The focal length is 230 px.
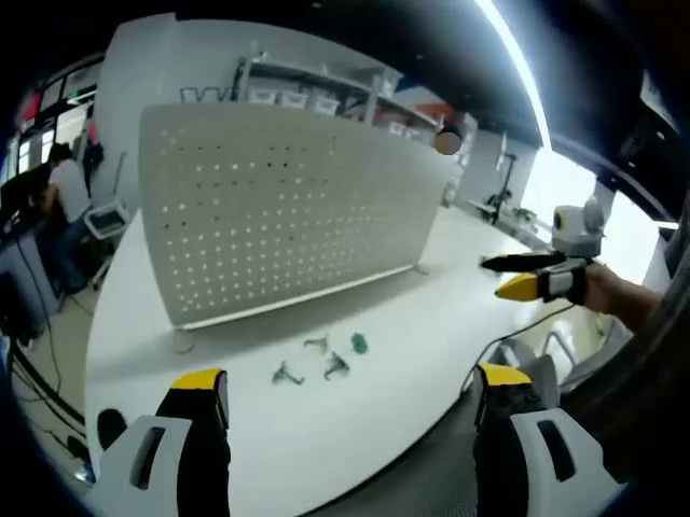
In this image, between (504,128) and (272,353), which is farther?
(504,128)

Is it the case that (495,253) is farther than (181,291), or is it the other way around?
(495,253)

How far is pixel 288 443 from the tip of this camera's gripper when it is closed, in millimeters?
230

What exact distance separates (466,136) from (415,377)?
5392mm

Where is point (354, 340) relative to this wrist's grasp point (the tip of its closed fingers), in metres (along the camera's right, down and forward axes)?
(0.014, 0.096, 0.293)

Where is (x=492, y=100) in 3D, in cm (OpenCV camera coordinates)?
(257.8, -290.9, 269.6)

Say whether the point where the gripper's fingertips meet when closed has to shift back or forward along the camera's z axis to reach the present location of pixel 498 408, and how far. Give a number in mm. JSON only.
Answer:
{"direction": "back", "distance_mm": 61}

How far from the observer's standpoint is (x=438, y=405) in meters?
0.32

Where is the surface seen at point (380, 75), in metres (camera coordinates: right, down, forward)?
(0.403, -2.354, 2.146)

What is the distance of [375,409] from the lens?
0.30 metres

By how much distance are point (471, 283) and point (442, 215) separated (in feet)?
3.01

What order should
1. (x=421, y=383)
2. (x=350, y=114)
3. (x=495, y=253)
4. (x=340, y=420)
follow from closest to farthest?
1. (x=340, y=420)
2. (x=421, y=383)
3. (x=495, y=253)
4. (x=350, y=114)

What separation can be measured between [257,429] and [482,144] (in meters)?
5.80

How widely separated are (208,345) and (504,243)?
1681 millimetres

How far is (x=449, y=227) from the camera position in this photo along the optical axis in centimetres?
127.5

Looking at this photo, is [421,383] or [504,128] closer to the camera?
[421,383]

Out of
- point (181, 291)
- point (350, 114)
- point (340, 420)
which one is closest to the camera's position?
point (340, 420)

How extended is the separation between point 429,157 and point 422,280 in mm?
357

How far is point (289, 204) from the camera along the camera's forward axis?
0.35m

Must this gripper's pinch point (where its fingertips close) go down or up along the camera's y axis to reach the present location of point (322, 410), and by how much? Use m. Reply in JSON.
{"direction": "down", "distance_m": 0.166}

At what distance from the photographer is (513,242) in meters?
1.45

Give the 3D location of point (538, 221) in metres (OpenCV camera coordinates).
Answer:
(3.638, -0.802, 3.197)

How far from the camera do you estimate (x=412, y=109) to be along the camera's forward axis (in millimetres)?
2643

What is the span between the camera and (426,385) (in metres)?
0.35

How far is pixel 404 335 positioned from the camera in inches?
17.99

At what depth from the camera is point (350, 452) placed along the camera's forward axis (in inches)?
9.14

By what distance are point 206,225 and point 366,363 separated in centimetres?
34.5
